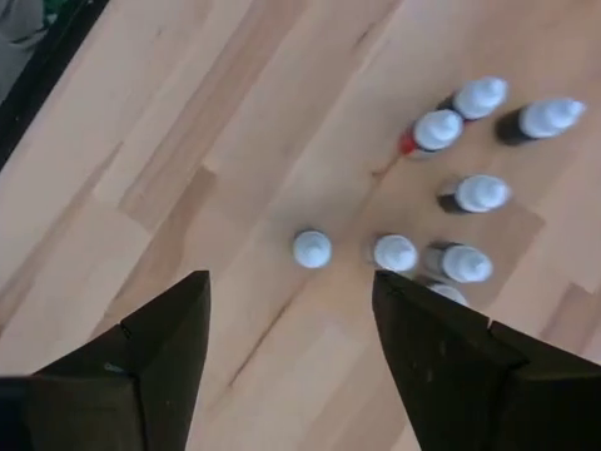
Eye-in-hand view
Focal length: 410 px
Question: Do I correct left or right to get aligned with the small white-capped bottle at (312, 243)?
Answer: right

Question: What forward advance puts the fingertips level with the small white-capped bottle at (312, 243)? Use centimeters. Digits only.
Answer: 7.7

